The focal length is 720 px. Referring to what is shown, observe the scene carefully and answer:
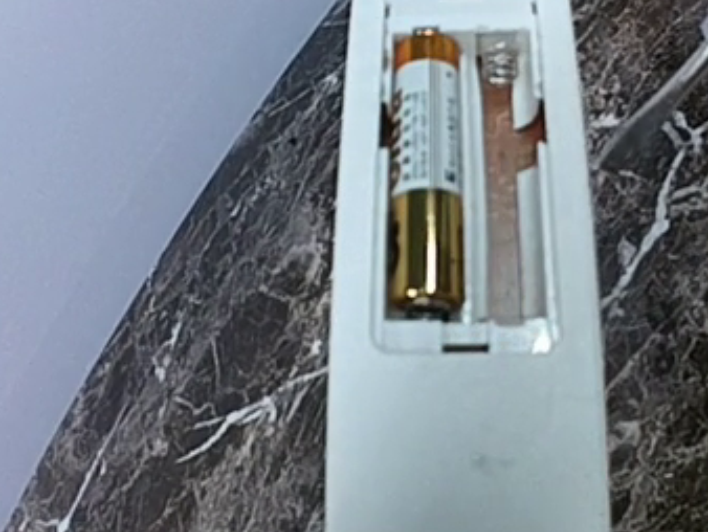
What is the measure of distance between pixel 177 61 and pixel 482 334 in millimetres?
516

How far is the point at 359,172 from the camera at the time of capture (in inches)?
4.02

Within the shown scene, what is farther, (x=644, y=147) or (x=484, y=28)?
(x=644, y=147)

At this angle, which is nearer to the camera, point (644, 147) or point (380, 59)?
point (380, 59)

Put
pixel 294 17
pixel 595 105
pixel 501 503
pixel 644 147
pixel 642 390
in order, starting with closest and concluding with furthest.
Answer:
pixel 501 503 → pixel 642 390 → pixel 644 147 → pixel 595 105 → pixel 294 17

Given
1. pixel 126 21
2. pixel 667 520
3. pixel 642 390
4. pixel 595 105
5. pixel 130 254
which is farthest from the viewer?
pixel 130 254

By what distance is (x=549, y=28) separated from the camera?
0.104 m

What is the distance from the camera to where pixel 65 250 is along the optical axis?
53.4cm

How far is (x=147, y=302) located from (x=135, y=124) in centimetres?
14.0

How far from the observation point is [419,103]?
4.07 inches

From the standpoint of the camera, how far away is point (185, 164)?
0.575 meters

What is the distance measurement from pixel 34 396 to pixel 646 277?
0.473 meters

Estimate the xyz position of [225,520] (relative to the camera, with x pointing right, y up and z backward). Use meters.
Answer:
(-0.068, -0.130, -0.351)

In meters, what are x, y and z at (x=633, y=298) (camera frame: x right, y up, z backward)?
(0.107, -0.014, -0.261)

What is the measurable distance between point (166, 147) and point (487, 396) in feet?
1.692

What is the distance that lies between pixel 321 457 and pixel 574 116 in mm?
260

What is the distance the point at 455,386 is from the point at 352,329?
0.015 metres

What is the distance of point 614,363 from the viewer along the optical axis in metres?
0.253

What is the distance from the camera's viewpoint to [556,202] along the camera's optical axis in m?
0.095

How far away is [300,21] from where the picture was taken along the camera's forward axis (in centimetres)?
60.7

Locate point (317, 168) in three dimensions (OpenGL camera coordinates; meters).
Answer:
(-0.024, 0.062, -0.459)

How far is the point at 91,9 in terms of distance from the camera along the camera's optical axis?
50.3 cm
